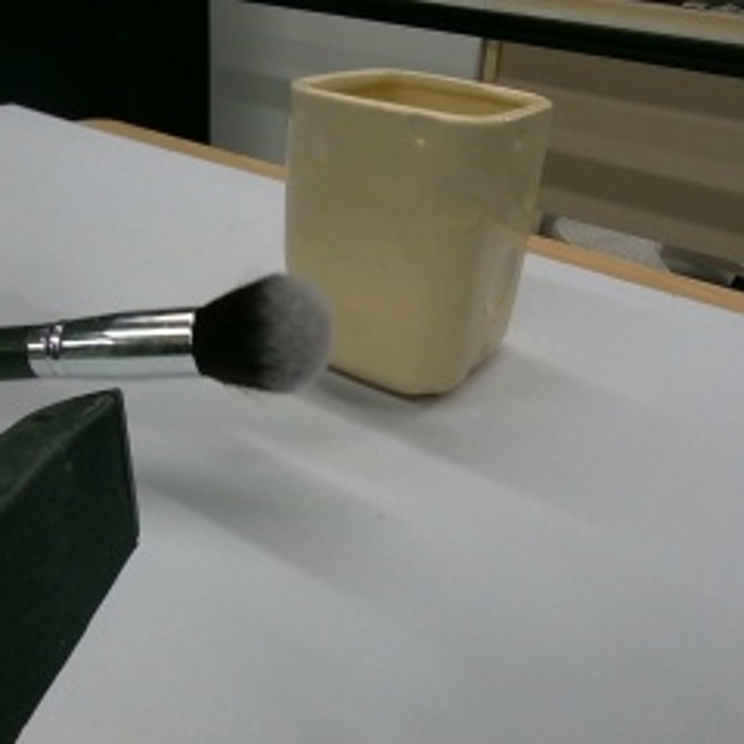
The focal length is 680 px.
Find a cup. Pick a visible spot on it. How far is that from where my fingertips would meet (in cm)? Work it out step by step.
Where the fingertips would meet: pixel (442, 410), depth ≈ 11.2 cm
Cup: pixel (416, 147), depth ≈ 21.4 cm
Ahead = object depth - fingertip depth = 21.4 - 11.2 = 10.2 cm
Right of the fingertips ≈ 0.0 cm
Down from the fingertips ≈ -7.8 cm
Distance = √(ahead² + right² + down²) = √(10.2² + 0.0² + (-7.8)²) = 12.8 cm
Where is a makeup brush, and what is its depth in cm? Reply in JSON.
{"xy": [252, 339], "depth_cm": 18.0}
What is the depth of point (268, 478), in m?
0.223
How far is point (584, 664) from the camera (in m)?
0.172
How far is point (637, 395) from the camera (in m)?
0.290
